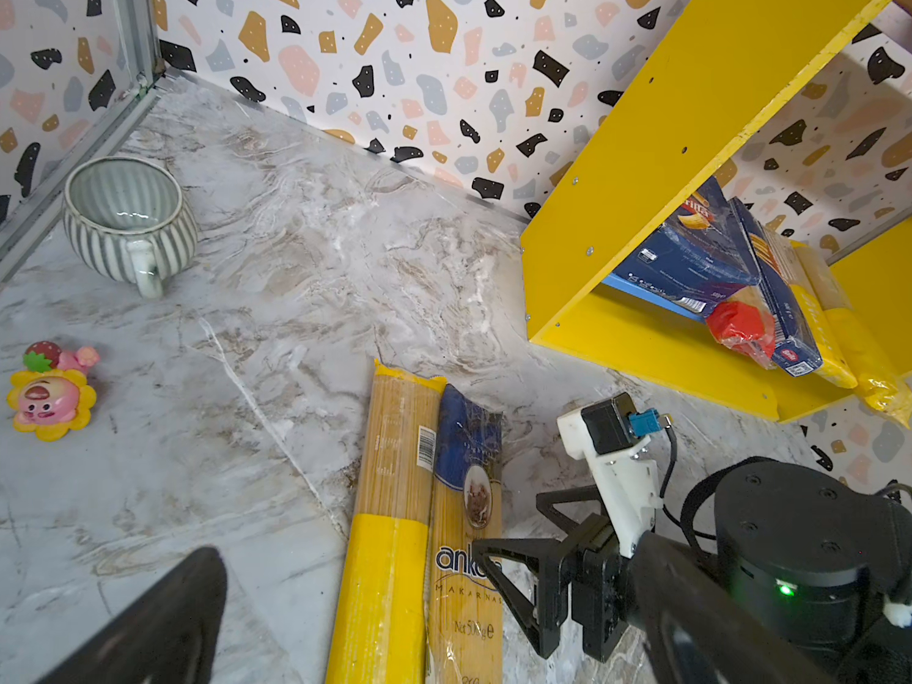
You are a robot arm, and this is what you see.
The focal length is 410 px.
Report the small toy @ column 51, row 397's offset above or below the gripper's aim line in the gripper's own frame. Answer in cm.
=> Go 8.7 centimetres down.
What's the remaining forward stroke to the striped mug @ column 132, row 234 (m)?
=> That'd be 0.287 metres.
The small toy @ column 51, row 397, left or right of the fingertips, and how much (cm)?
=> It comes to 28.1 centimetres to the left.
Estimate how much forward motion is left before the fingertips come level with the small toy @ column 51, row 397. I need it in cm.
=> Approximately 19.8 centimetres.
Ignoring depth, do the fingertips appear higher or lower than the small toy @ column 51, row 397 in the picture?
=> In the picture, the fingertips appear lower than the small toy @ column 51, row 397.
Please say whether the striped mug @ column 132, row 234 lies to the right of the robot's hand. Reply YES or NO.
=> NO.
